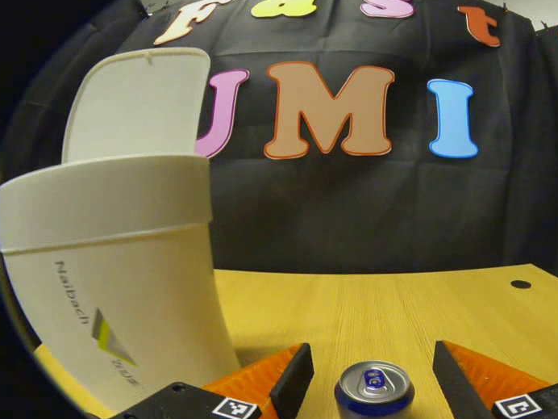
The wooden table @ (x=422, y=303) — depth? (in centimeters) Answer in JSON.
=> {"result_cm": 40.8}
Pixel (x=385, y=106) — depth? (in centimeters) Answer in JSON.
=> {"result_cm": 59.1}
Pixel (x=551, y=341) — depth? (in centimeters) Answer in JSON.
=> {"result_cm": 17.5}
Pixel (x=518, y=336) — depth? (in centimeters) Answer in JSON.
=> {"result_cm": 22.5}
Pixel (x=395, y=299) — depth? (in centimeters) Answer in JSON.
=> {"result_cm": 44.2}
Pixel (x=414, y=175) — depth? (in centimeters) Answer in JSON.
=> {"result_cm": 59.9}
